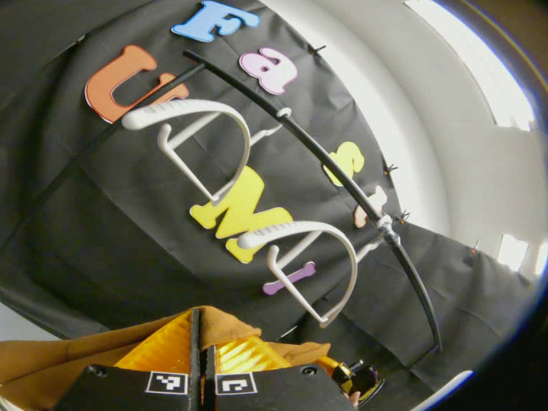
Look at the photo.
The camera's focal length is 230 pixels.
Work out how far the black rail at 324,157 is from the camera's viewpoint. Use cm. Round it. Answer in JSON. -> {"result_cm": 31}
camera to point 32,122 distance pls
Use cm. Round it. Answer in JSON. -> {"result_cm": 36}
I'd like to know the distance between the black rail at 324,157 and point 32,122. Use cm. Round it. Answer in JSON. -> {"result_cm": 80}
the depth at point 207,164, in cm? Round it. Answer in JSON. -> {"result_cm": 68}
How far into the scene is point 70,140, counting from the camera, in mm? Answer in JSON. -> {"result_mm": 446}
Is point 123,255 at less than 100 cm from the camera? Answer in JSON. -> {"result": true}
